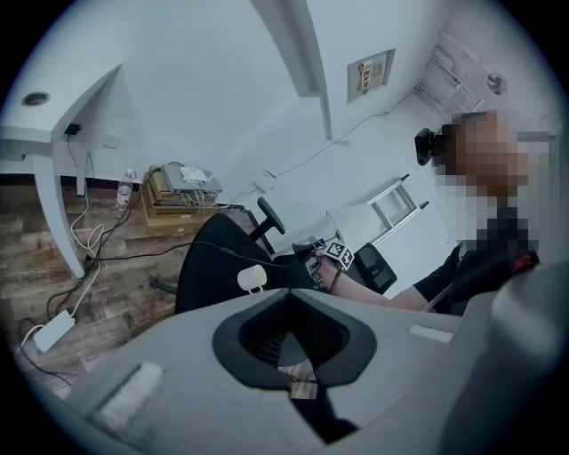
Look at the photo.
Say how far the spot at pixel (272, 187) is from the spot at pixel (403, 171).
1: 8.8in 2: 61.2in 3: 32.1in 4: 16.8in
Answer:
2
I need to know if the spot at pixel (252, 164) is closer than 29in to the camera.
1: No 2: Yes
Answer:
1
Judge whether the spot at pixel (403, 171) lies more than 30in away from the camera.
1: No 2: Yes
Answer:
2
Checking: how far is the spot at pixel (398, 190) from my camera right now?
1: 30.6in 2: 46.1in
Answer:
2
